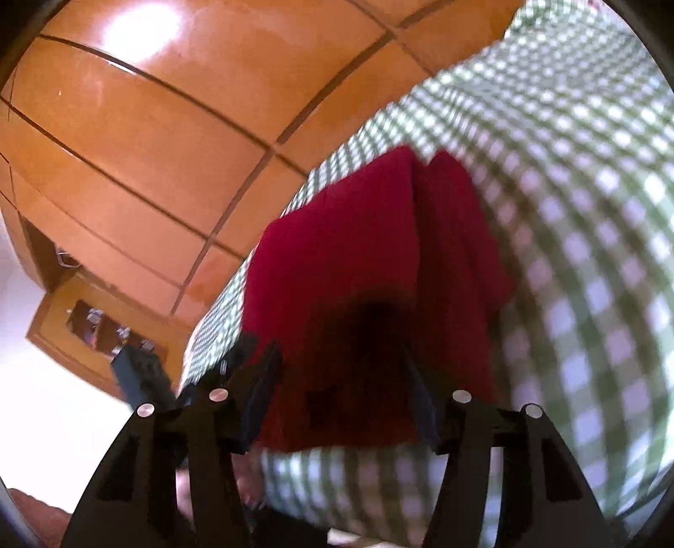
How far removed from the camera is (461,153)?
0.645ft

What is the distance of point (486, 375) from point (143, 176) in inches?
35.12

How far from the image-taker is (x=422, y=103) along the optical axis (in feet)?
0.986

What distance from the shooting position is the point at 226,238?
0.771 meters

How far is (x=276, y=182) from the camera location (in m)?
0.631

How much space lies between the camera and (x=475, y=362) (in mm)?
108

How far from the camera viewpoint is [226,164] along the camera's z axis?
58.2 cm

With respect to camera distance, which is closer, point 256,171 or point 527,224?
point 527,224

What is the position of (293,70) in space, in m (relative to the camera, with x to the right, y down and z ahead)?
(-0.088, -0.450, 0.407)

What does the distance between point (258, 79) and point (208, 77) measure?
0.128 metres

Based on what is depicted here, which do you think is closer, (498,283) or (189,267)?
(498,283)

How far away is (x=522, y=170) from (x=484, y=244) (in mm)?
70

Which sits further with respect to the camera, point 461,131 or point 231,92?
point 231,92

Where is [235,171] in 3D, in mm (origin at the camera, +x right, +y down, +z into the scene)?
(-261, -293, 602)

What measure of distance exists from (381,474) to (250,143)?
66.2 cm

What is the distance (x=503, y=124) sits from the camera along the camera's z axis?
0.165 metres

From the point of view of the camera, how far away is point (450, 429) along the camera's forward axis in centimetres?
6.2
